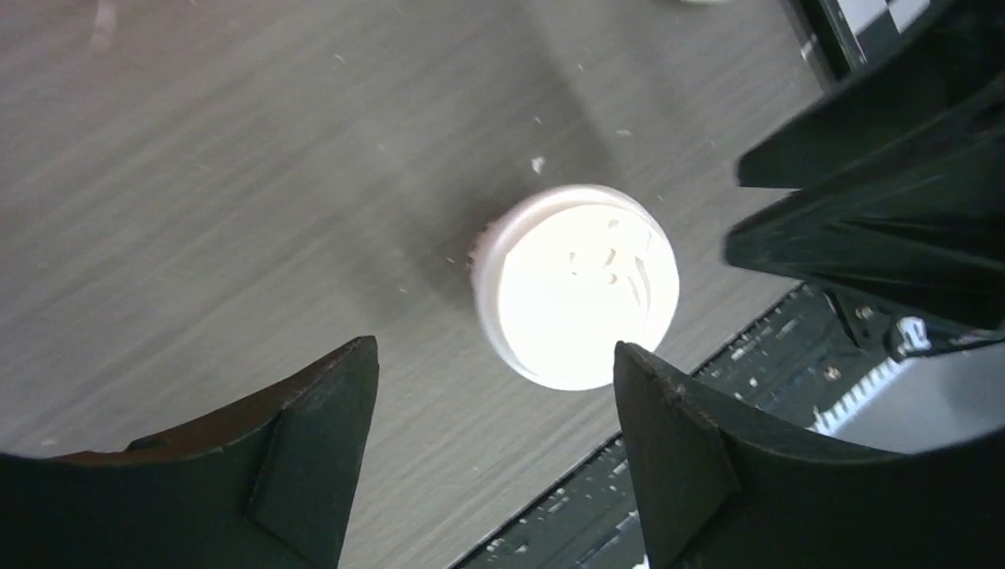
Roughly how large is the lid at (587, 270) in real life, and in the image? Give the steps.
Real size ≈ 8.0 cm
Opposite edges: (587, 205), (587, 388)
Size in pixels = 388 − 205 = 183 px
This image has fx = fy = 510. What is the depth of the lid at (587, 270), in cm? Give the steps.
Depth = focal length × real size ÷ size in pixels = 510 × 8.0 ÷ 183 = 22.3 cm
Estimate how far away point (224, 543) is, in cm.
6.8
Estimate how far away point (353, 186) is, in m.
0.30
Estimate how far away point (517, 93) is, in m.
0.32
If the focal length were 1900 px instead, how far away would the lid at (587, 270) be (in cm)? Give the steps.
Depth = focal length × real size ÷ size in pixels = 1900 × 8.0 ÷ 183 = 83.1 cm
